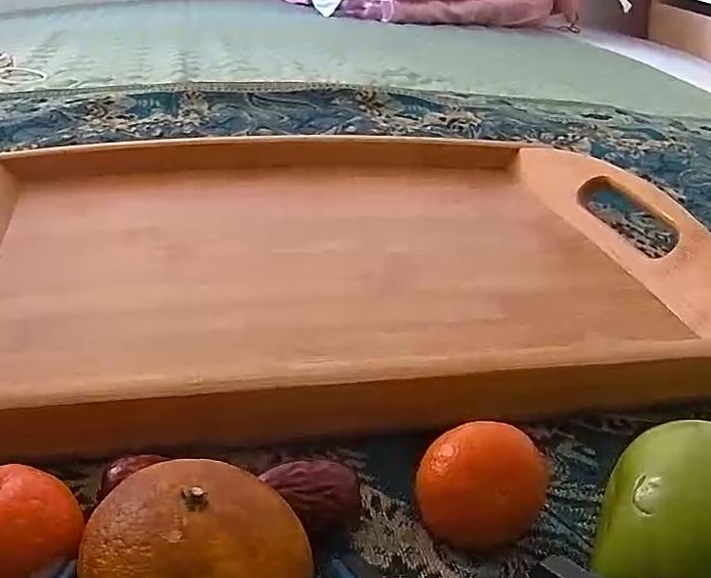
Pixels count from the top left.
> How far do you reckon the spot at pixel (151, 275) is from the empty wooden tray seen at (313, 285)?
6.8 cm
> In the actual world, the spot at pixel (479, 319) is how far from the small tangerine seen at (12, 525)?
19.8 cm
> How far does the camera sit from the empty wooden tray seen at (313, 285)?
30.2 cm
